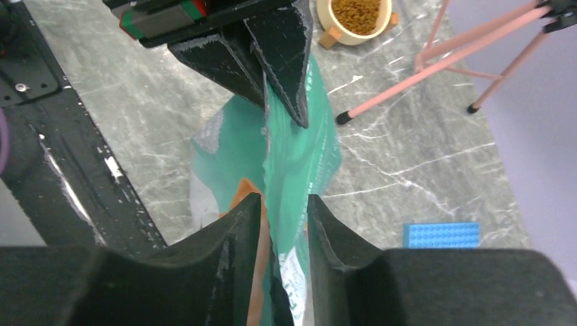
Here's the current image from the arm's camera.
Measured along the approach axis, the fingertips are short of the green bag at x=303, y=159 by 35 millimetres.
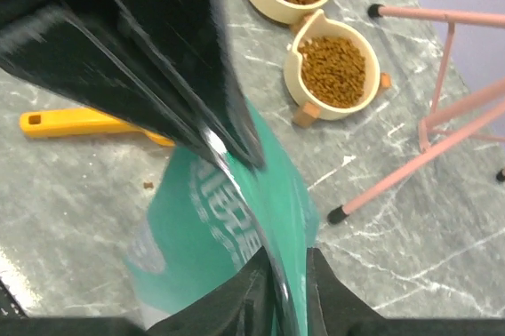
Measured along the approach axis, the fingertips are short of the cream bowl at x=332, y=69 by 386 millimetres.
